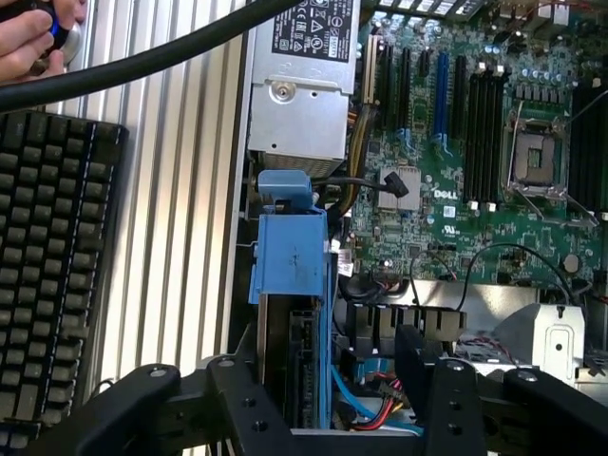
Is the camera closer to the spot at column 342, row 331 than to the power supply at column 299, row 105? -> No
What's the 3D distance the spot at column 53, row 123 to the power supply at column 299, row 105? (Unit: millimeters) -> ~263 mm
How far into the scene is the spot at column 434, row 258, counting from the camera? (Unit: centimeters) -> ~40.3 cm
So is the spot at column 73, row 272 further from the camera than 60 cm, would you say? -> No
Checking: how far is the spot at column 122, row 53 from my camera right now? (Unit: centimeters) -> ~39.5 cm
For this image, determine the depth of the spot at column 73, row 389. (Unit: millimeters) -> ~356 mm
